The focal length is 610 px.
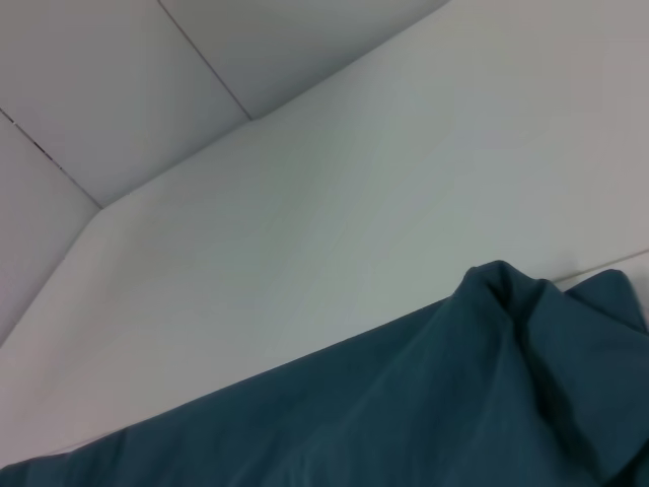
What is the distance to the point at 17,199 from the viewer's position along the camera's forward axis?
3.555ft

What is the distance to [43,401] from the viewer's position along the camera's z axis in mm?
702

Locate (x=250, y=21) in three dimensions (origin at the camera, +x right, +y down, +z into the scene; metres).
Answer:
(-0.117, -0.327, 0.906)

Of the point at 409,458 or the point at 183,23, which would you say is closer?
the point at 409,458

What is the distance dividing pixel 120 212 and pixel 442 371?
927mm

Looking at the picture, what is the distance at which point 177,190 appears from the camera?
99.3 cm

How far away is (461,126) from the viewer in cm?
56.0

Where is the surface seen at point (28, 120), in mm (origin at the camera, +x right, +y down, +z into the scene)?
(-537, -223, 1105)

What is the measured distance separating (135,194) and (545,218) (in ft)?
2.968

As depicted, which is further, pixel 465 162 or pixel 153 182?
pixel 153 182

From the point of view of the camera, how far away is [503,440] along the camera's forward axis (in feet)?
0.858

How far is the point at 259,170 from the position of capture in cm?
81.6

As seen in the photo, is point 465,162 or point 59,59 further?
point 59,59

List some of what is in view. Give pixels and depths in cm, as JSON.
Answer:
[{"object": "white wall", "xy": [123, 82], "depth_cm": 101.6}]

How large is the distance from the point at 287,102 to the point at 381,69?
0.692 feet

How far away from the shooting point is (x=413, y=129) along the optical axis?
618 mm

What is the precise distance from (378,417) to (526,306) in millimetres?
95

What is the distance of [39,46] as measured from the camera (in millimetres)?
1001
